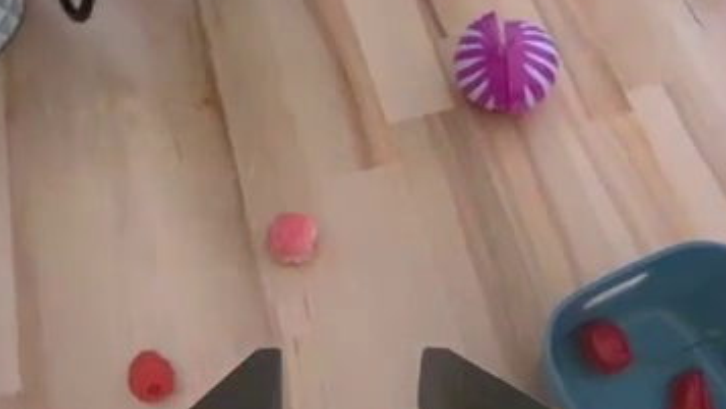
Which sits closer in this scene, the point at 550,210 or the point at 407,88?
the point at 550,210

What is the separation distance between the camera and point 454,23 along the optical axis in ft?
1.433

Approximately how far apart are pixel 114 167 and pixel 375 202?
160 millimetres

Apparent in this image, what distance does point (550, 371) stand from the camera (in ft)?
0.912

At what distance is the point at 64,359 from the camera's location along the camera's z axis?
0.337 meters

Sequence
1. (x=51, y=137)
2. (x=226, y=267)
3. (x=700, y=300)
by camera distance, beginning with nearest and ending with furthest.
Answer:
(x=700, y=300), (x=226, y=267), (x=51, y=137)

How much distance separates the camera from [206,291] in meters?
0.355

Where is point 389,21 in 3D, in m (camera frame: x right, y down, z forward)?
(0.016, -0.117, 0.439)

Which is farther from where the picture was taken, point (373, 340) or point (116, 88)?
point (116, 88)

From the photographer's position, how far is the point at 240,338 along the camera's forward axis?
34.3 cm

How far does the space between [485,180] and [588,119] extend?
74 mm

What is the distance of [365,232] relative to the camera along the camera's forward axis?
37.0 cm

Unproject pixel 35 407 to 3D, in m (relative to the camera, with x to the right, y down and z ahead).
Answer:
(-0.173, 0.107, 0.325)

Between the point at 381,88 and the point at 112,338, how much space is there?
8.54 inches

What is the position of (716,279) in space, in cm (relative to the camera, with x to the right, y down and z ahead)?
(15.9, 3.5, 31.3)

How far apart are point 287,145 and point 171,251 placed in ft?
0.307

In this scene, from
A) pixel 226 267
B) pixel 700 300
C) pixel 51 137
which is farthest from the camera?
pixel 51 137

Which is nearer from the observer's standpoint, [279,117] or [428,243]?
[428,243]

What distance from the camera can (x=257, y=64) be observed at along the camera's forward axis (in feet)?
1.396

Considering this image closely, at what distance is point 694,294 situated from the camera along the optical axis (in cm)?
32.4

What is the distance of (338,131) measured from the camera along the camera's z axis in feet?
1.316

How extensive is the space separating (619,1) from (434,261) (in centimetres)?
21.5

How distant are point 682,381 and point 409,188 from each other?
168mm
